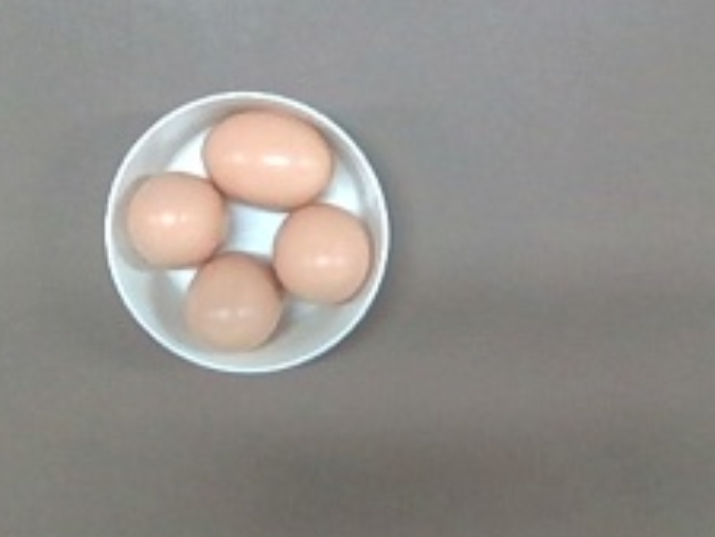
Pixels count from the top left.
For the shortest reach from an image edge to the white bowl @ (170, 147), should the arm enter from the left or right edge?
left
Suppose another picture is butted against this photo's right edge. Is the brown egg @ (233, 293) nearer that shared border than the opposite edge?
no
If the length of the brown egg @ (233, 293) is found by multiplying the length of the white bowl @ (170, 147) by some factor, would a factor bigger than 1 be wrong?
yes
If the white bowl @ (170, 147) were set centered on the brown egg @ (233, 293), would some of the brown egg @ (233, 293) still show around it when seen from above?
no
